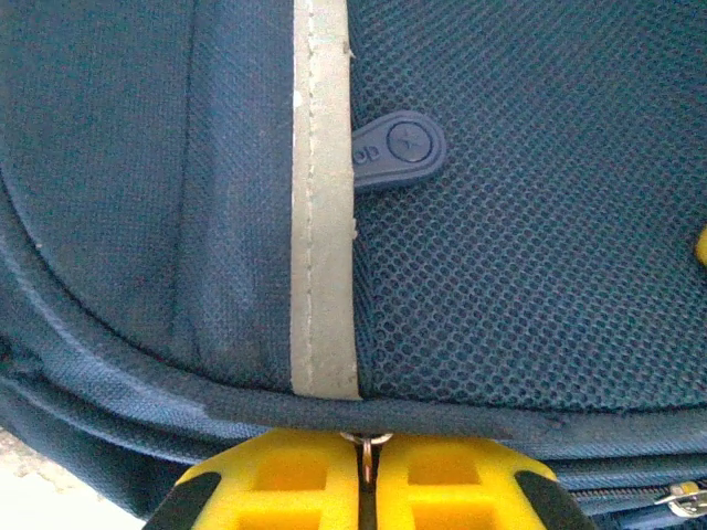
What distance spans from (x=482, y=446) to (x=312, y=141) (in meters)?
0.063

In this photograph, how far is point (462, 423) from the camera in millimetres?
74

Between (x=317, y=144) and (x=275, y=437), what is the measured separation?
5.5 centimetres

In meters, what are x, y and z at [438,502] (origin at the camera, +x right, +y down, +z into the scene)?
(0.012, 0.032, 0.058)

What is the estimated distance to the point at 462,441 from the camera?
72mm

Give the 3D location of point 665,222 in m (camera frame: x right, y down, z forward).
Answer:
(0.076, -0.010, 0.103)

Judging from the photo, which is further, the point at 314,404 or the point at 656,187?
the point at 656,187

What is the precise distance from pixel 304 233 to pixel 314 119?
0.077 feet

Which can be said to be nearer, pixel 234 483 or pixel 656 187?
pixel 234 483

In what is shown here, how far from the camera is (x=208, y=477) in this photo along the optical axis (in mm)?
63

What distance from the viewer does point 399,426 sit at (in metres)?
0.072

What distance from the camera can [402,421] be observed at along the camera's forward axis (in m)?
0.072

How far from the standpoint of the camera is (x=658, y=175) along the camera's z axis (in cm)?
10.6

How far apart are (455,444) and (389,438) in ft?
0.036

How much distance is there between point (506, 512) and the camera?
54 mm

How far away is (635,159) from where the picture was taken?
106mm

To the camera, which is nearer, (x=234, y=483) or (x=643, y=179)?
(x=234, y=483)

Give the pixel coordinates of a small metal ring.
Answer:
(361, 440)
